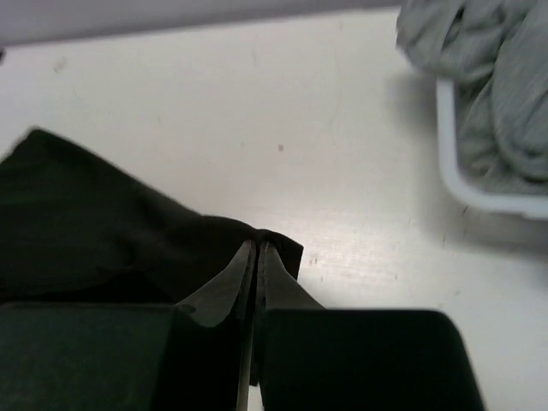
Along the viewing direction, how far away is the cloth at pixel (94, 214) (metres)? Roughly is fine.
0.48

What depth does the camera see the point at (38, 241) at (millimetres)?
484

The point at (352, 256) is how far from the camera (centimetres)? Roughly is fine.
39

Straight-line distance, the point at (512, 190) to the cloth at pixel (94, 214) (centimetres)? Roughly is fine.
51

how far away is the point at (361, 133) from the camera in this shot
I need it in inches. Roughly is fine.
17

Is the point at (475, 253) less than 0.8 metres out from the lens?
yes

